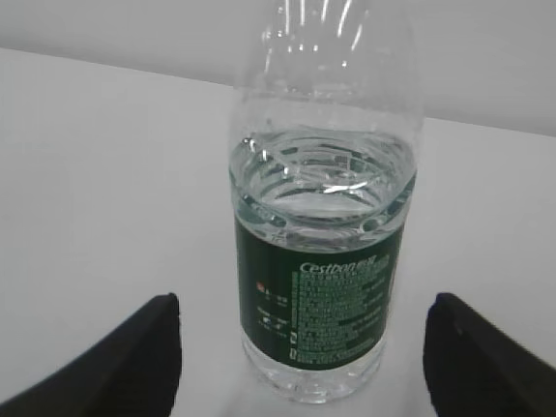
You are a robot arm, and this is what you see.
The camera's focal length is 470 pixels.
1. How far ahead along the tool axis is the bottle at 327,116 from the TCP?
30.4 cm
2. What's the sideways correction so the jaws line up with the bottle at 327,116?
right: 2.9 cm
